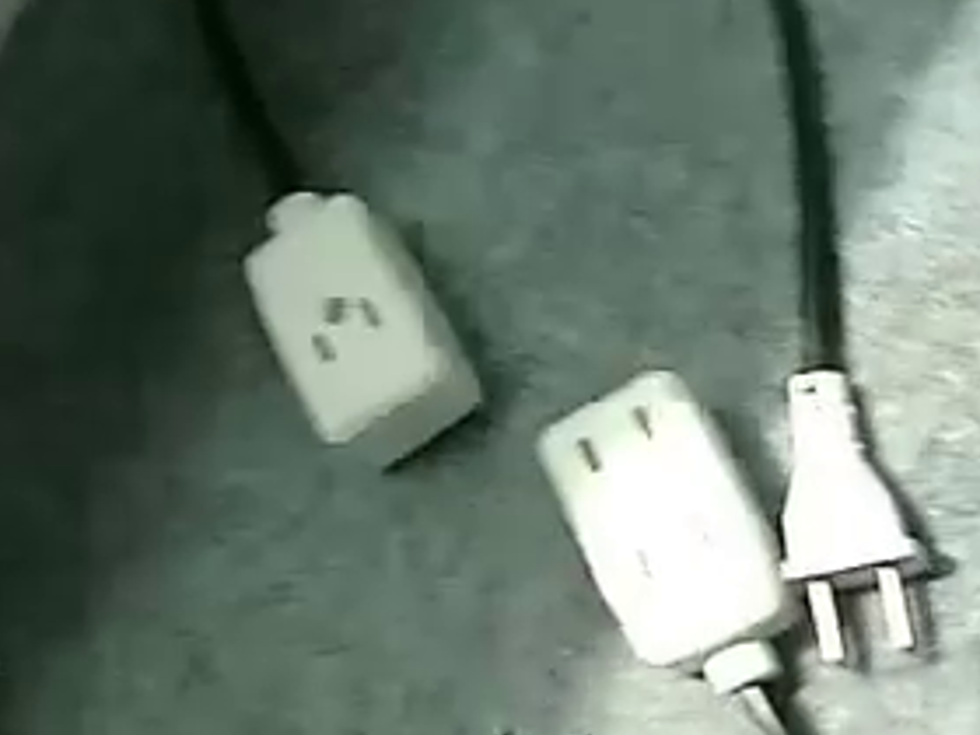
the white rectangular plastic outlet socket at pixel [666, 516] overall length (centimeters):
4.9
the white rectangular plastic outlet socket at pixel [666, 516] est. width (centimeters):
3.1
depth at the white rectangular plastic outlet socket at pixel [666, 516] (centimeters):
27.4
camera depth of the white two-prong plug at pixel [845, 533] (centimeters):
27.2
